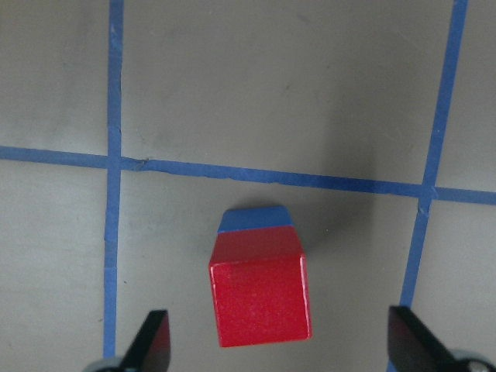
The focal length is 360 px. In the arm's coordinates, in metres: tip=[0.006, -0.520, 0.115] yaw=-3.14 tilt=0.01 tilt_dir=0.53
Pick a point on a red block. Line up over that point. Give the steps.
Red block: at (257, 266)
Going straight down, the gripper lands at: (273, 295)
Offset right in the image: about -0.007 m
Offset up in the image: about 0.015 m
Image right, in the arm's axes = (cos(yaw), sin(yaw)) = (cos(-3.14), sin(-3.14)) = (-1.000, -0.002)
Image up, in the arm's axes = (-sin(yaw), cos(yaw)) = (0.002, -1.000)
Move = offset right * image right + offset up * image up = -0.007 * (-1.000, -0.002) + 0.015 * (0.002, -1.000) = (0.007, -0.015) m
Goal = tip + move = (0.006, -0.520) + (0.007, -0.015) = (0.013, -0.535) m
Length of the move = sqrt(0.007^2 + (-0.015)^2) = 0.017 m
Lined up before moving (within 0.02 m)? 0.017 < 0.02, so yes
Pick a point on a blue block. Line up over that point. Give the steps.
Blue block: at (236, 220)
Going straight down, the gripper lands at: (273, 295)
Offset right in the image: about -0.021 m
Offset up in the image: about 0.024 m
Image right, in the arm's axes = (cos(yaw), sin(yaw)) = (cos(-3.14), sin(-3.14)) = (-1.000, -0.002)
Image up, in the arm's axes = (-sin(yaw), cos(yaw)) = (0.002, -1.000)
Move = offset right * image right + offset up * image up = -0.021 * (-1.000, -0.002) + 0.024 * (0.002, -1.000) = (0.021, -0.024) m
Goal = tip + move = (0.006, -0.520) + (0.021, -0.024) = (0.027, -0.544) m
Length of the move = sqrt(0.021^2 + (-0.024)^2) = 0.032 m
Lined up before moving (within 0.02 m)? 0.032 >= 0.02, so no
